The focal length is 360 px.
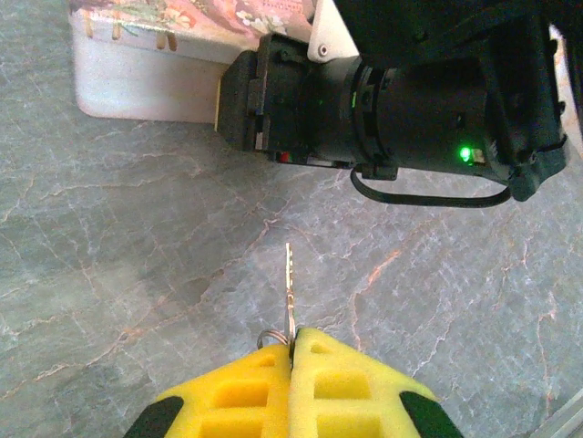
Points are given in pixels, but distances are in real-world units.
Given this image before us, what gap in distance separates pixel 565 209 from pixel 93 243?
61.6 cm

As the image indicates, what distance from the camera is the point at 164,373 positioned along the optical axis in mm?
212

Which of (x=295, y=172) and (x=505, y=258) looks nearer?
(x=295, y=172)

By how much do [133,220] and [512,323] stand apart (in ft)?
1.248

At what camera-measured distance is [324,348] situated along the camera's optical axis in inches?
3.06

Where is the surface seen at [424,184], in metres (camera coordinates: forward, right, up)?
(0.395, 0.152, 0.039)

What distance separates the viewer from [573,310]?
43.3 centimetres

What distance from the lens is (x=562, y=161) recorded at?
0.460 feet

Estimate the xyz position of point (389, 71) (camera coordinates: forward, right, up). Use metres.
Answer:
(0.154, 0.044, 0.064)

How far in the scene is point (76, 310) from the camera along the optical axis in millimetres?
205

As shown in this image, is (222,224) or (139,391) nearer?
(139,391)

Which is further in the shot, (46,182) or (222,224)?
(222,224)

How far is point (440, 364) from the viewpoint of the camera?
0.308 meters

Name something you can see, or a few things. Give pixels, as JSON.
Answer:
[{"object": "key", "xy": [290, 278]}]

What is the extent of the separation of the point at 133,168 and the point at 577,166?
0.705 m

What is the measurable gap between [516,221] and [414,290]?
0.225 meters

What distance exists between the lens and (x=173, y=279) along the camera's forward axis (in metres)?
0.236

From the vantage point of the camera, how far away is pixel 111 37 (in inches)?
7.56
